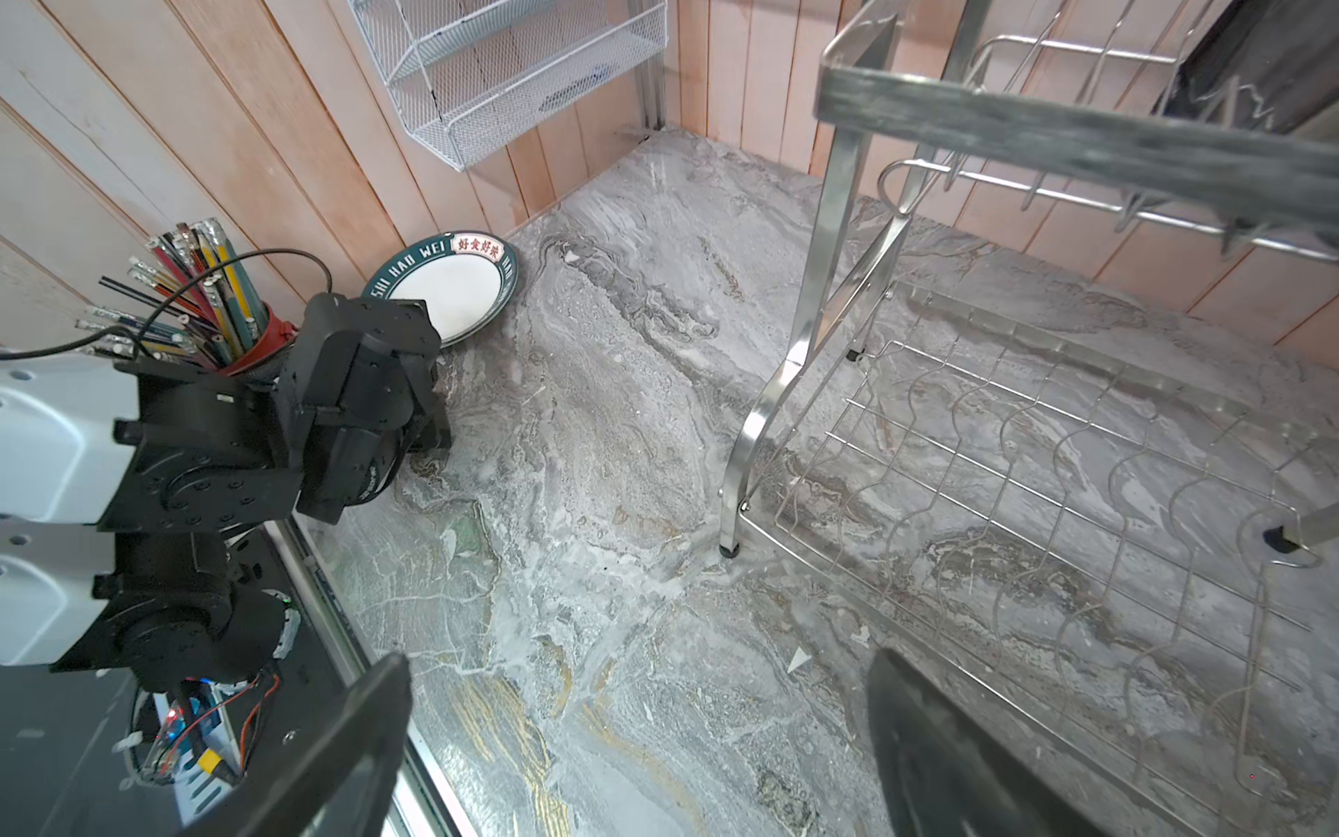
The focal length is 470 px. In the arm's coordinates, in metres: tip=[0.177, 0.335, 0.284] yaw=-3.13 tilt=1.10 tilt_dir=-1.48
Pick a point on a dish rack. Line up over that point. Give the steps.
Dish rack: at (1048, 510)
Spot straight below the gripper: (691, 744)
Gap right in the image ≈ 0.289 m
Gap up in the image ≈ 0.139 m
Image right, in the arm's axes = (cos(yaw), sin(yaw)) = (cos(-3.13), sin(-3.13)) = (-1.000, -0.012)
Image up, in the arm's axes = (-sin(yaw), cos(yaw)) = (0.012, -1.000)
Move = gap right * image right + gap up * image up = 0.289 * (-1.000, -0.012) + 0.139 * (0.012, -1.000) = (-0.287, -0.142) m
Goal = tip + move = (0.177, 0.335) + (-0.287, -0.142) = (-0.110, 0.193) m
Distance to move = sqrt((-0.287)^2 + (-0.142)^2) = 0.320 m
Already lined up (within 0.02 m)? 0.320 >= 0.02, so no
